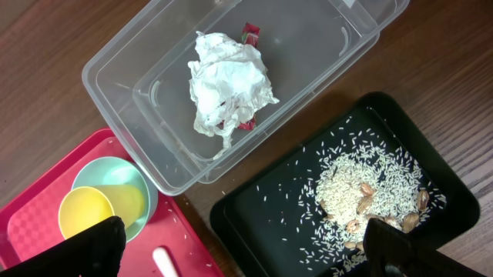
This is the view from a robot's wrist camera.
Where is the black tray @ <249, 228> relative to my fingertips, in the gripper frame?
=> 0.2 in to the right; 7.5 in down; 7.6 in forward.
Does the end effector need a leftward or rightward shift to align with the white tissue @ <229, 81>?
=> Left.
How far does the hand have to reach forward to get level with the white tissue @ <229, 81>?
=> 9.5 in.
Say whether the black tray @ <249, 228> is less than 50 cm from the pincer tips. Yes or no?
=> Yes.
